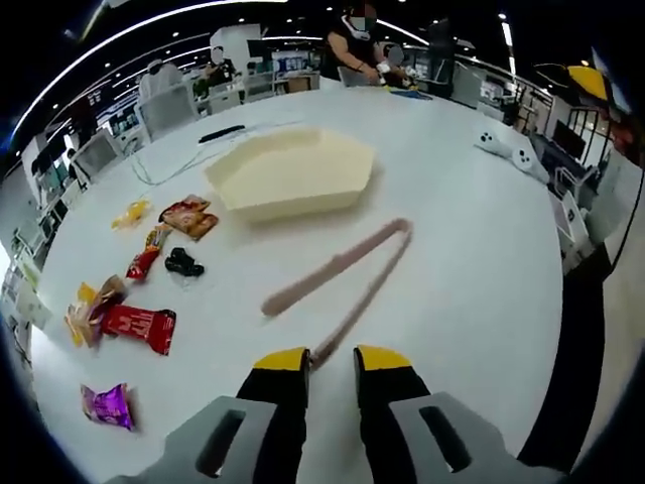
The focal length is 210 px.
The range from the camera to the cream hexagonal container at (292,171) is 26cm.
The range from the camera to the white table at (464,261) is 17cm.
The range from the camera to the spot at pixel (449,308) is 14cm.
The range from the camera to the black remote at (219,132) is 41cm.
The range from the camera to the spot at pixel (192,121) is 116cm.
